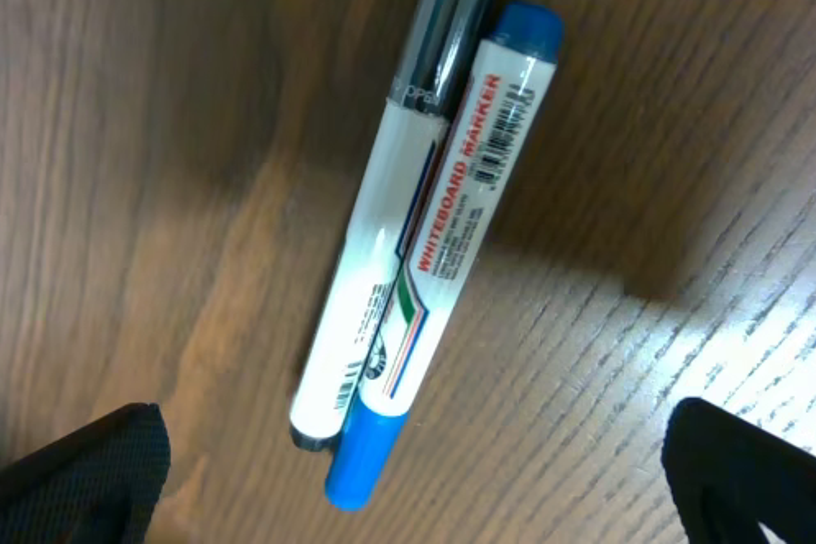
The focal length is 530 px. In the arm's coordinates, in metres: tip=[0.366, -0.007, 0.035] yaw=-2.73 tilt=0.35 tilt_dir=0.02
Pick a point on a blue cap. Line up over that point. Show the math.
Blue cap: pixel (529, 32)
Spot straight below the gripper: (469, 329)
Gap right in the picture ≈ 0.012 m
Gap up in the picture ≈ 0.071 m
Picture right, in the arm's axes = (cos(yaw), sin(yaw)) = (cos(-2.73), sin(-2.73)) = (-0.916, -0.400)
Picture up, in the arm's axes = (-sin(yaw), cos(yaw)) = (0.400, -0.916)
Move = gap right * picture right + gap up * picture up = 0.012 * (-0.916, -0.400) + 0.071 * (0.400, -0.916) = (0.017, -0.070) m
Goal = tip + move = (0.366, -0.007) + (0.017, -0.070) = (0.383, -0.077) m
Distance to move = sqrt(0.017^2 + (-0.070)^2) = 0.072 m
Lined up before the move (within 0.02 m)? 0.072 >= 0.02, so no
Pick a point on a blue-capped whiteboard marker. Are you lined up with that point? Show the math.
Blue-capped whiteboard marker: pixel (514, 66)
Spot straight below the gripper: (469, 329)
Gap right in the picture ≈ 0.010 m
Gap up in the picture ≈ 0.065 m
Picture right, in the arm's axes = (cos(yaw), sin(yaw)) = (cos(-2.73), sin(-2.73)) = (-0.916, -0.400)
Picture up, in the arm's axes = (-sin(yaw), cos(yaw)) = (0.400, -0.916)
Move = gap right * picture right + gap up * picture up = 0.010 * (-0.916, -0.400) + 0.065 * (0.400, -0.916) = (0.017, -0.064) m
Goal = tip + move = (0.366, -0.007) + (0.017, -0.064) = (0.383, -0.071) m
Distance to move = sqrt(0.017^2 + (-0.064)^2) = 0.066 m
Lined up (within 0.02 m)? 0.066 >= 0.02, so no
